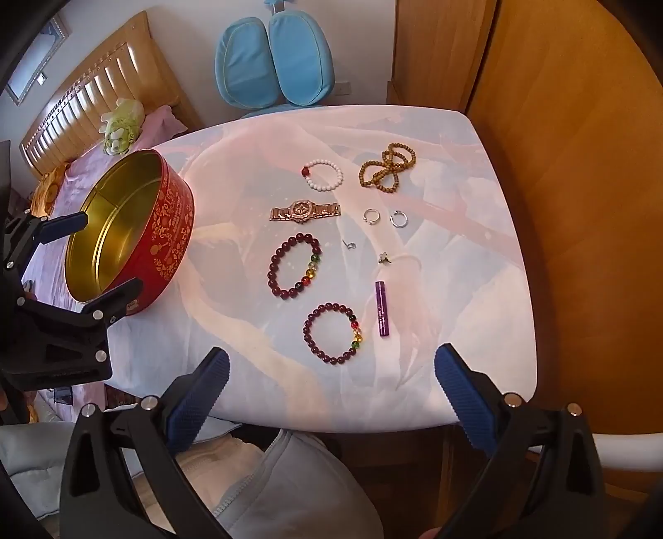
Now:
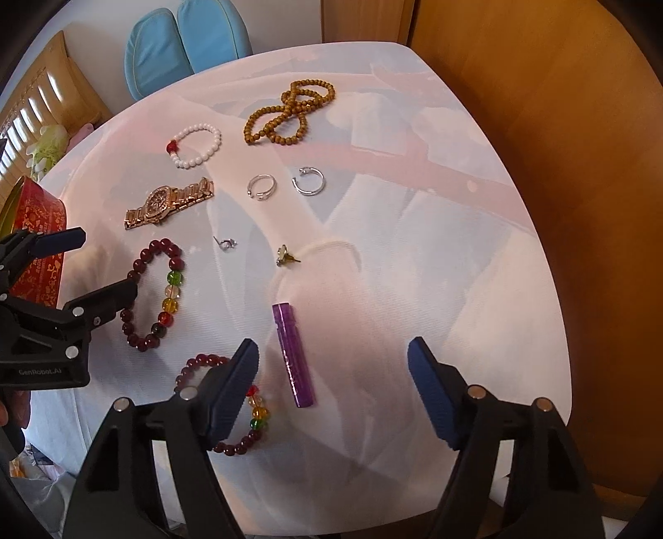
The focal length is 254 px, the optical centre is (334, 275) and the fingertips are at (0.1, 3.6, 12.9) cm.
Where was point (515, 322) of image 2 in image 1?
[500, 316]
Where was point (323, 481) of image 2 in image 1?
[382, 386]
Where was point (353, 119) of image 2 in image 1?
[425, 180]
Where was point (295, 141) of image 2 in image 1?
[391, 191]
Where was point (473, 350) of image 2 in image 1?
[473, 325]
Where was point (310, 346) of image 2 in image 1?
[390, 306]
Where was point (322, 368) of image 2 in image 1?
[395, 318]
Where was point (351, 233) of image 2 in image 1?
[418, 252]
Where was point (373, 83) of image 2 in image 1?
[440, 152]
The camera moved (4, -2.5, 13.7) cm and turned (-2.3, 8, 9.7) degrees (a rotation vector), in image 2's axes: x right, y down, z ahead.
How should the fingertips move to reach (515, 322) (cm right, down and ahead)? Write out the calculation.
Match in image 1: (500, 316)
Lens distortion: too large to triangulate
Depth by eye ~ 13.9 cm
Right of the camera ~ 12.4 cm
Down from the camera ~ 3.2 cm
From the fingertips = (right, down, depth) - fingertips = (12.4, 3.2, 13.9) - (0.1, 3.6, 12.9) = (12.3, -0.4, 1.0) cm
Is that point where the fingertips would close? no
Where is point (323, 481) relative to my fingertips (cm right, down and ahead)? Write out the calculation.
Match in image 1: (382, 386)
Lens distortion: too large to triangulate
Depth by eye ~ 11.4 cm
Right of the camera ~ -0.7 cm
Down from the camera ~ 12.2 cm
From the fingertips = (right, down, depth) - fingertips = (-0.7, 12.2, 11.4) - (0.1, 3.6, 12.9) = (-0.8, 8.6, -1.5) cm
Is that point where the fingertips would close? no
